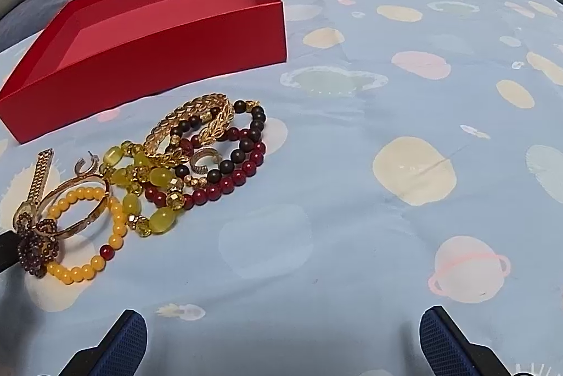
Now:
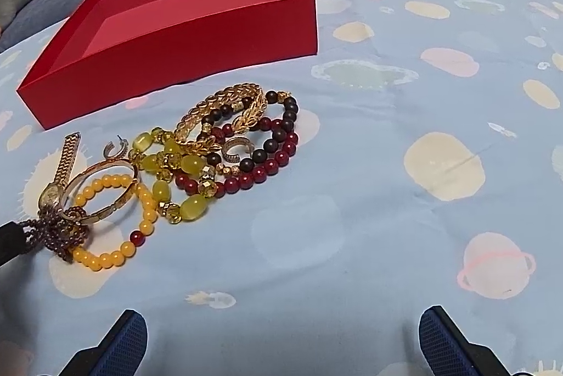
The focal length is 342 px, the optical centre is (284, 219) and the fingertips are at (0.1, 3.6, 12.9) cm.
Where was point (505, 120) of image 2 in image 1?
[477, 121]
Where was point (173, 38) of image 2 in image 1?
[145, 49]
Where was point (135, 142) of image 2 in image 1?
[106, 156]
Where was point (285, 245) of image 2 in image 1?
[252, 255]
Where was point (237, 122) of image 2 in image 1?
[204, 133]
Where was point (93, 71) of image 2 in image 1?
[66, 83]
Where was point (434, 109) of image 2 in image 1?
[405, 113]
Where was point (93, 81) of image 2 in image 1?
[66, 94]
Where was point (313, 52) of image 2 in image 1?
[282, 60]
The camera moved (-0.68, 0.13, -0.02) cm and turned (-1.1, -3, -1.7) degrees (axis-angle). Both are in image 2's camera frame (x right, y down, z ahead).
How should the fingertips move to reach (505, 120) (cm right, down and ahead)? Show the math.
Same point in image 1: (477, 121)
Lens distortion: too large to triangulate
Estimated depth ≈ 18.3 cm
Right of the camera ≈ 14.5 cm
Down from the camera ≈ -6.5 cm
Offset = (right, down, depth) − fingertips = (14.5, -6.5, 18.3) − (0.1, 3.6, 12.9) = (14.4, -10.1, 5.4) cm
Between the fingers? no
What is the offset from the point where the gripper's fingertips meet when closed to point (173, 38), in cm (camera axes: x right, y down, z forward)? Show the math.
Same point in image 1: (145, 49)
Lens distortion: too large to triangulate
Estimated depth ≈ 20.1 cm
Right of the camera ≈ -7.5 cm
Down from the camera ≈ -12.3 cm
Offset = (right, down, depth) − fingertips = (-7.5, -12.3, 20.1) − (0.1, 3.6, 12.9) = (-7.6, -15.9, 7.2) cm
Between the fingers? no
